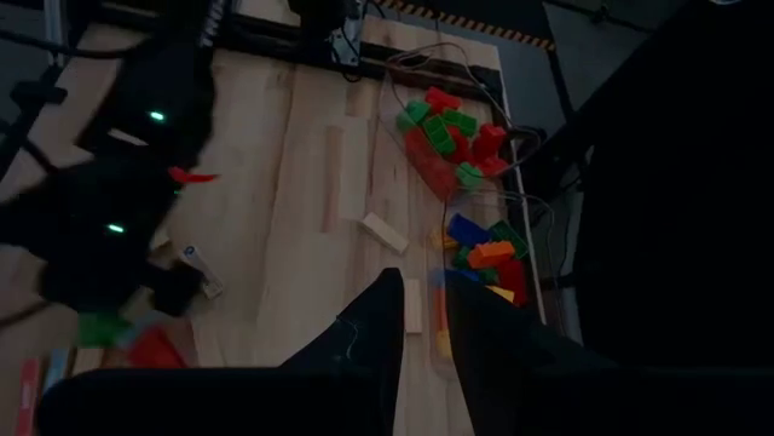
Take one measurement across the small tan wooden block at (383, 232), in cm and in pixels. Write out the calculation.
Real size ~ 7.6 cm
Edge pixels: (365, 218), (404, 249)
Apparent size = sqrt((404 - 365)**2 + (249 - 218)**2) = 50 px
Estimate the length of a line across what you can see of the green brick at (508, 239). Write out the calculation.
Real size ~ 6.4 cm
Edge pixels: (494, 225), (524, 255)
Apparent size = sqrt((524 - 494)**2 + (255 - 225)**2) = 42 px
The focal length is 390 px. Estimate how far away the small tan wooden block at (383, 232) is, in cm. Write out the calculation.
Depth = focal length * real size / apparent size = 390 * 7.6 / 50 = 59.3 cm
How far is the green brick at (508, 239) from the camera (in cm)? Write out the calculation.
Depth = focal length * real size / apparent size = 390 * 6.4 / 42 = 59.4 cm
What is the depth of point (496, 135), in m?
0.674
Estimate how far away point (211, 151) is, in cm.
58.9
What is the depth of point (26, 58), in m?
0.573
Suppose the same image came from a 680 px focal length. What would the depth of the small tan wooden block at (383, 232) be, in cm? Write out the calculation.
Depth = focal length * real size / apparent size = 680 * 7.6 / 50 = 103.4 cm
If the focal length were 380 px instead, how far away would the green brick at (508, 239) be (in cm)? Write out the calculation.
Depth = focal length * real size / apparent size = 380 * 6.4 / 42 = 57.9 cm
